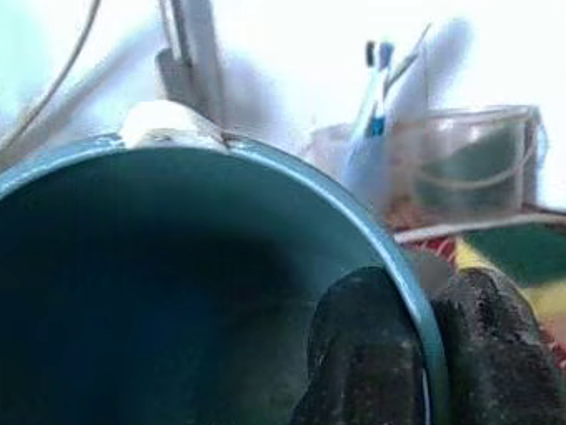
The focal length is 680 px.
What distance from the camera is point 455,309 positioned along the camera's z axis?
0.072 metres

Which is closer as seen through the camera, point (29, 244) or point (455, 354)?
point (455, 354)

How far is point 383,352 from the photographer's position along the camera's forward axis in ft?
0.201

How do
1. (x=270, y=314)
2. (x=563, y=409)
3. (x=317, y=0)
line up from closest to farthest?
(x=563, y=409)
(x=270, y=314)
(x=317, y=0)

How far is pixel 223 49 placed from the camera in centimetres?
60.6

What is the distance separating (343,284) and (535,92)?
562mm

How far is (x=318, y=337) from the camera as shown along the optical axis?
7.0 centimetres

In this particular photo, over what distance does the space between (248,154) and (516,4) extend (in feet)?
1.903

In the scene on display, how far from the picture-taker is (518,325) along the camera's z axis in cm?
6.5

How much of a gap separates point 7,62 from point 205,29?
162 mm

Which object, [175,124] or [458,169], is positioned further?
[458,169]

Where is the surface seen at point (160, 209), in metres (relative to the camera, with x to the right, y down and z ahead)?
(-0.016, 0.000, 0.094)

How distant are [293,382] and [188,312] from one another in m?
0.025

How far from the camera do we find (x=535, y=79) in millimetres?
577

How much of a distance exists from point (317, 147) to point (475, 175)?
0.470 feet

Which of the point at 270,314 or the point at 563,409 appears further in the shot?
the point at 270,314

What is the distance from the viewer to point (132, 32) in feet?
1.941

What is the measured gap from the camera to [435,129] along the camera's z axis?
54.1 cm

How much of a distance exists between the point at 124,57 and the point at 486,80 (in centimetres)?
33.6

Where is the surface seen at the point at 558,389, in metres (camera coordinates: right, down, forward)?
(0.024, 0.015, 0.055)

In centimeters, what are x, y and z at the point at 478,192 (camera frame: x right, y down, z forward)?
(16.3, -1.7, 54.4)

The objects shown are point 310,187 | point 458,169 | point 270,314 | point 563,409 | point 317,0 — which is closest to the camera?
point 563,409

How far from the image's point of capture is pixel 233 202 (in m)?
0.095
